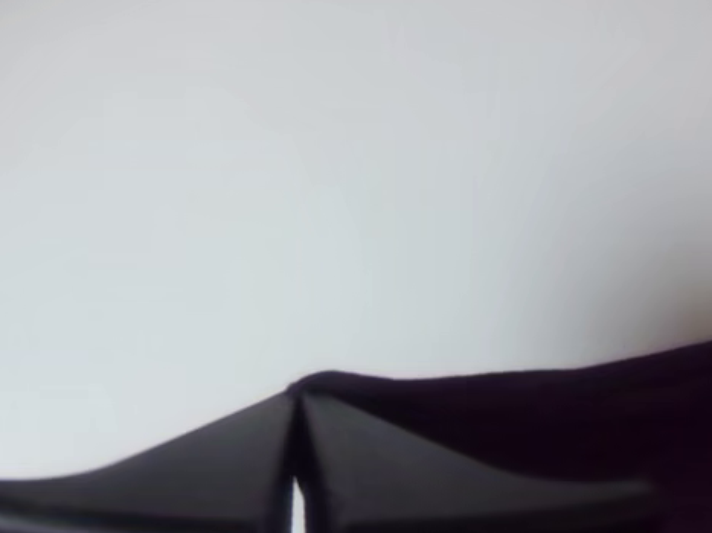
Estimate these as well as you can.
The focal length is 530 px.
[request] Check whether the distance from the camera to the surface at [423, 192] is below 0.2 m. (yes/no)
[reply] no
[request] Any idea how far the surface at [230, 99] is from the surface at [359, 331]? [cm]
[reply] approx. 21.0 cm
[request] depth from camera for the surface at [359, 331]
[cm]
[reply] approx. 39.3 cm
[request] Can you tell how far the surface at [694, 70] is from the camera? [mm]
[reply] approx. 388 mm
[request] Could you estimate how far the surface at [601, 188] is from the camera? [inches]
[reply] approx. 15.4 in
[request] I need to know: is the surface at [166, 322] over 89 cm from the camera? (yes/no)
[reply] no
